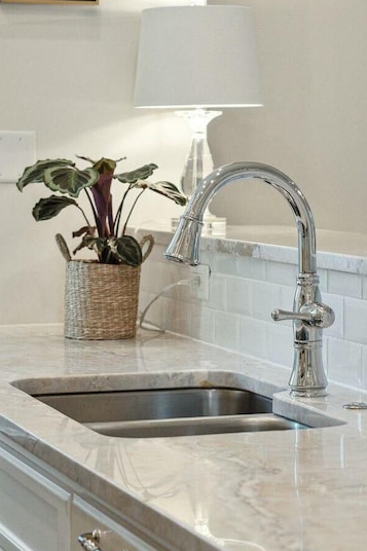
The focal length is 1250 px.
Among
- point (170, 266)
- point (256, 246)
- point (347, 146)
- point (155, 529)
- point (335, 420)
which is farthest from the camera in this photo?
point (347, 146)

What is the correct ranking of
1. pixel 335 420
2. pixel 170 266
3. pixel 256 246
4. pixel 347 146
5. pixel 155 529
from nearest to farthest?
pixel 155 529, pixel 335 420, pixel 256 246, pixel 170 266, pixel 347 146

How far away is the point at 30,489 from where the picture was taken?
5.65ft

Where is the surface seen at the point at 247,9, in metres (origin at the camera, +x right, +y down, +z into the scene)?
(0.14, -0.59, 2.73)

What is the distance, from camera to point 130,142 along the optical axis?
2.99 m

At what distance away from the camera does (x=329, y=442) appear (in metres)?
1.60

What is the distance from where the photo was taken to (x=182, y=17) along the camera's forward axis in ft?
8.83

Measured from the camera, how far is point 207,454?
1.52 m

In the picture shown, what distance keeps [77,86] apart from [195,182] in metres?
0.40

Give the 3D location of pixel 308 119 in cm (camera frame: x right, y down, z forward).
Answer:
(34, -42, 332)

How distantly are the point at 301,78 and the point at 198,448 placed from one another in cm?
193

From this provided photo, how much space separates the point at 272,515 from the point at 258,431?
688 mm

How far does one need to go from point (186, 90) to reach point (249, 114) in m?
0.62

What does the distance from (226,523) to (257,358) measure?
1.14 metres

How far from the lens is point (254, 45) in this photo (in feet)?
9.06

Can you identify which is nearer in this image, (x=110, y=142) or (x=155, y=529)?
(x=155, y=529)

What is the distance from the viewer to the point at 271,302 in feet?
7.51

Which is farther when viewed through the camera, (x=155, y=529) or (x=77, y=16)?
(x=77, y=16)

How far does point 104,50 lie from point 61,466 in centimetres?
161

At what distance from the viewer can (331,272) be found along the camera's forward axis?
2.06 meters

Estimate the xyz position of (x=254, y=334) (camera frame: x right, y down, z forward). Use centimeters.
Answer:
(13, 11, 235)

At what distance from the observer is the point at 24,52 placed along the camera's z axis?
2.90 m

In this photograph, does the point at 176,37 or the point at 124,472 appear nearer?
the point at 124,472
